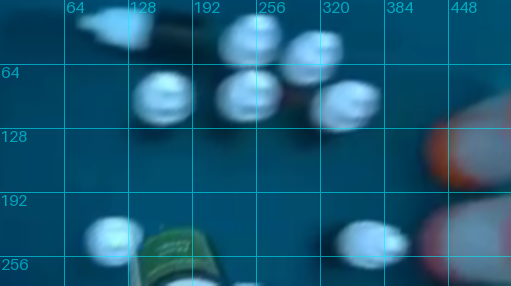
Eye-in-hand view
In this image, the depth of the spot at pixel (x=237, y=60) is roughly 25 centimetres.
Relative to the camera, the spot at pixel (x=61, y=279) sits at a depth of 26 centimetres.
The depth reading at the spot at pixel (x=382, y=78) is 30 centimetres.
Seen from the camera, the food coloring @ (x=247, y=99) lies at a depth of 25 centimetres.
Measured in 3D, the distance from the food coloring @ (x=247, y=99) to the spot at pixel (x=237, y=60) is 2 centimetres.
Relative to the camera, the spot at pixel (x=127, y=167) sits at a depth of 27 centimetres.
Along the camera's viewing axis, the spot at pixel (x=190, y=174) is 28 centimetres out.
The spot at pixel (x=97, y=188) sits 27 centimetres from the camera.
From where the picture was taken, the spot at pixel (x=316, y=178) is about 29 centimetres away.
